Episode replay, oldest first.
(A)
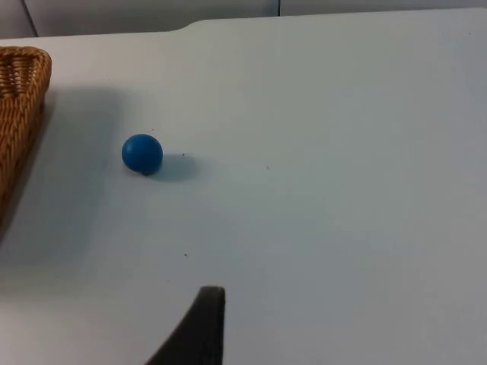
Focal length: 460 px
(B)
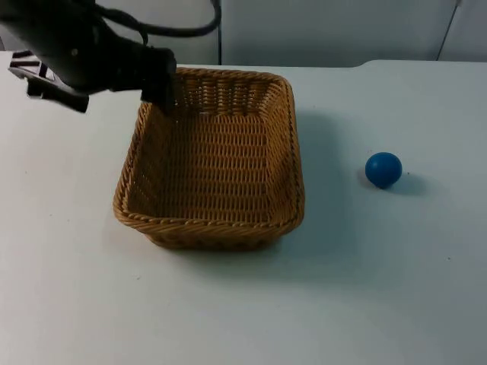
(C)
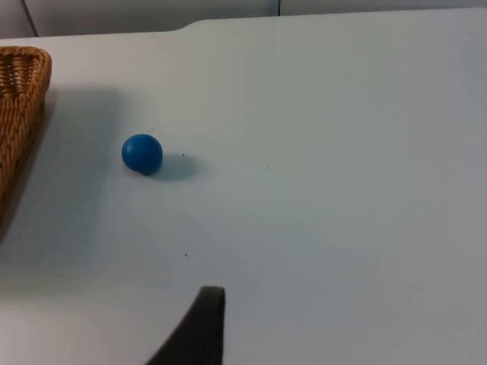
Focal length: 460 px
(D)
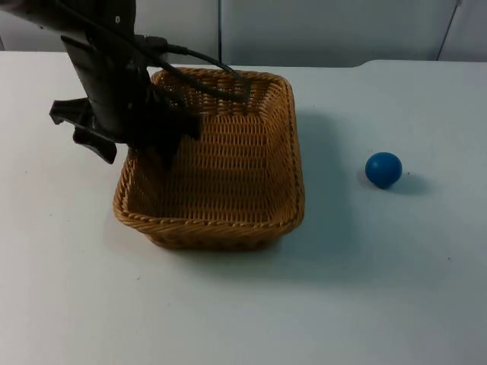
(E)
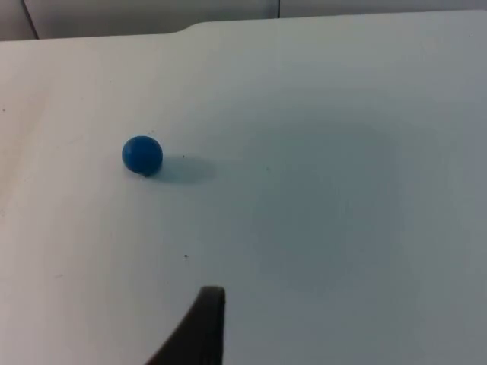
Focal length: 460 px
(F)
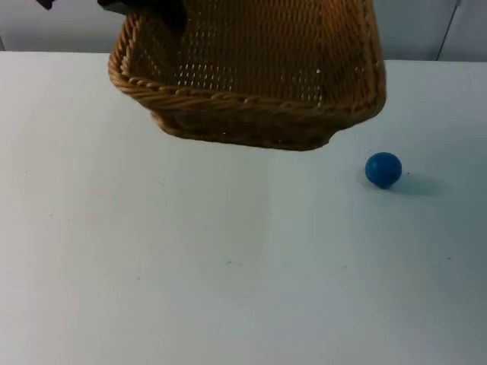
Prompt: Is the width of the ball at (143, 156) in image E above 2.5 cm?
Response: yes

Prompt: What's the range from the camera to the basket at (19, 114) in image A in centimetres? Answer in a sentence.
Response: Measured from the camera, the basket at (19, 114) in image A is 50 cm away.

